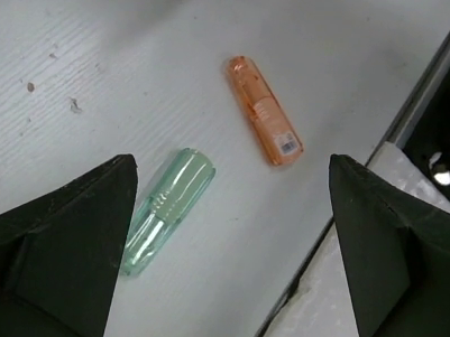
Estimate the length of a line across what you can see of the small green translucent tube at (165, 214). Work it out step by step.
Real span ≈ 2.4 cm
Opposite edges: (145, 200), (178, 224)
Apparent span = sqrt((178 - 145)^2 + (224 - 200)^2) = 41 px
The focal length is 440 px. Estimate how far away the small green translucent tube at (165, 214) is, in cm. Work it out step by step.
Distance from the camera = focal length * real span / apparent span = 440 * 2.4 / 41 = 25.8 cm
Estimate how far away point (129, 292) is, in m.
0.25
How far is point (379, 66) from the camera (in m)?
0.39
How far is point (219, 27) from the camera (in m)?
0.33
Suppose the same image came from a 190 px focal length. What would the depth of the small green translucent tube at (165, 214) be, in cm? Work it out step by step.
Distance from the camera = focal length * real span / apparent span = 190 * 2.4 / 41 = 11.1 cm
